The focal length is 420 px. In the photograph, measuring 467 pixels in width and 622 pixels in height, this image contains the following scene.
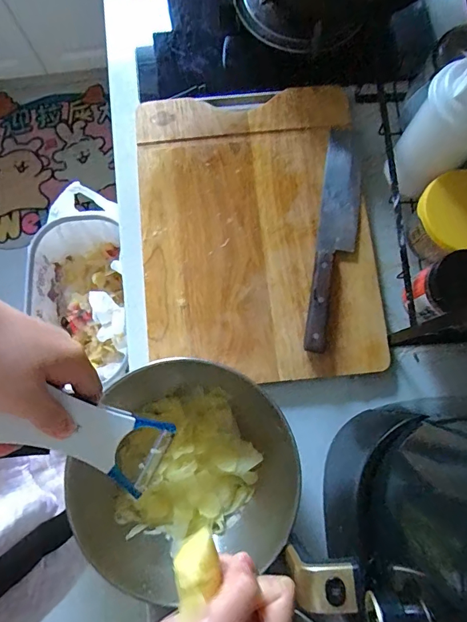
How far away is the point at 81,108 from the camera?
150.5 centimetres

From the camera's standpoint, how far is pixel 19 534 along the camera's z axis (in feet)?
1.292

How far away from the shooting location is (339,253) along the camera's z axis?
1.702 ft

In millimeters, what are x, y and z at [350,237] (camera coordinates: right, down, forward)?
(145, -90, 522)

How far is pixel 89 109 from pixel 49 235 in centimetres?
107.0

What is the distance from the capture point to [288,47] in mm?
603

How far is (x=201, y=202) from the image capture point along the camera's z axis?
53.7cm

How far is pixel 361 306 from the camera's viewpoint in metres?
0.506

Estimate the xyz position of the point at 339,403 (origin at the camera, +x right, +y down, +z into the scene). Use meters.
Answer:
(0.127, 0.111, 0.506)

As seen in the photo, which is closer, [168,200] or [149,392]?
[149,392]

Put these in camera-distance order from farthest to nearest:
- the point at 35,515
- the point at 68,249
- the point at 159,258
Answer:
the point at 68,249
the point at 159,258
the point at 35,515

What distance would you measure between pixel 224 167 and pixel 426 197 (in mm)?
246

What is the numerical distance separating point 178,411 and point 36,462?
230 mm

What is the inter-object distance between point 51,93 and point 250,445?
5.069 ft

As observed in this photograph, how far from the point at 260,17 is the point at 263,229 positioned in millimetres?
329

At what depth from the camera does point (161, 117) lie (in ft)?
1.852

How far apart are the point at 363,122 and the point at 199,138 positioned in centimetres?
22.2

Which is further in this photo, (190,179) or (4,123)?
(4,123)

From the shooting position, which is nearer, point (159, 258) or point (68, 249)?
point (159, 258)

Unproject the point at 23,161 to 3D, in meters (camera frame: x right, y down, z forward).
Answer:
(-0.730, -0.520, 1.471)

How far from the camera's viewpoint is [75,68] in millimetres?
1420

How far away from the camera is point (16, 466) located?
1.547 feet

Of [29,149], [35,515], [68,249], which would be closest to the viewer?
[35,515]
